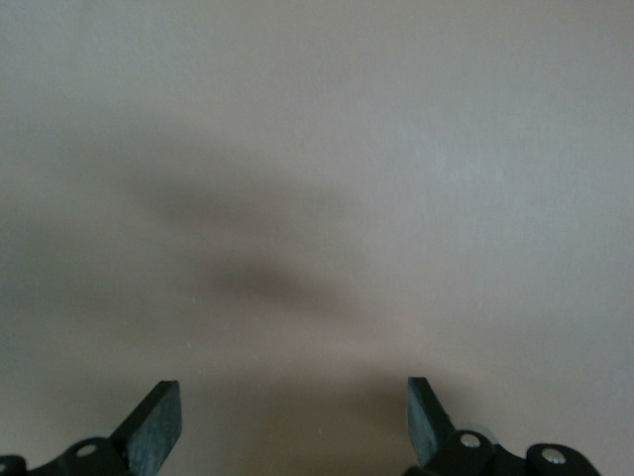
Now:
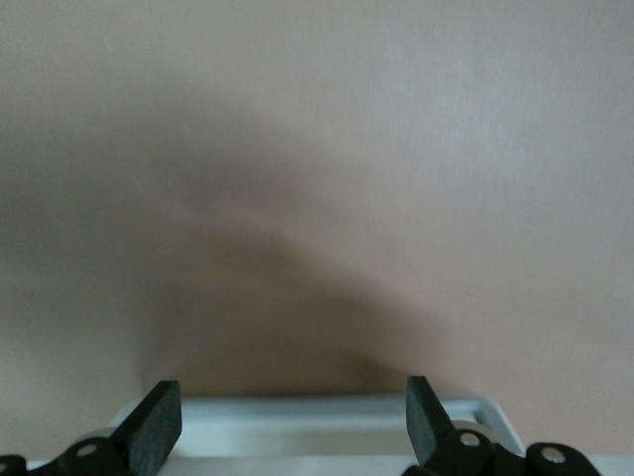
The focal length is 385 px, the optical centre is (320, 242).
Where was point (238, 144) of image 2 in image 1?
[302, 376]
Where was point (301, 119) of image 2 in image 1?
[354, 357]
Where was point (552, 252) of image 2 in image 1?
hidden
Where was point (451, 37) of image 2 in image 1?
[472, 296]
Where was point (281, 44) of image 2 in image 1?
[338, 304]
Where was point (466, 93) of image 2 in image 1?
[486, 334]
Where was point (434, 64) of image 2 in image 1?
[460, 315]
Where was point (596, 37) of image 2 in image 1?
[584, 293]
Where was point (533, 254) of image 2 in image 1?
hidden
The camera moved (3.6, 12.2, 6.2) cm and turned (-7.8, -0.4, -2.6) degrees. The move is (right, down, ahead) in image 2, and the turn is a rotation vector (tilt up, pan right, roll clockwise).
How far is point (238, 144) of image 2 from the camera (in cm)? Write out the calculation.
In image 1: (302, 376)
Lens distortion: small
Without the rotation = (302, 376) rotated by (7.8, 0.4, 2.6) degrees = (301, 319)
Shift in y = 319 − 144 = 175 px
Pixels from centre = 319 − 242 = 77 px
Depth = (focal length × move down − pixels from centre × move ahead) ÷ shift = (385 × 12.2 − 77 × 6.2) ÷ 175 = (4697 − 477.4) ÷ 175 = 4219.6 ÷ 175 = 24.1 cm
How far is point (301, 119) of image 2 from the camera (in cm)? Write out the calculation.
In image 1: (354, 357)
Lens distortion: small
Without the rotation = (354, 357) rotated by (7.8, 0.4, 2.6) degrees = (352, 303)
Shift in y = 303 − 119 = 184 px
Pixels from centre = 303 − 242 = 61 px
Depth = (focal length × move down − pixels from centre × move ahead) ÷ shift = (385 × 12.2 − 61 × 6.2) ÷ 184 = (4697 − 378.2) ÷ 184 = 4318.8 ÷ 184 = 23.5 cm
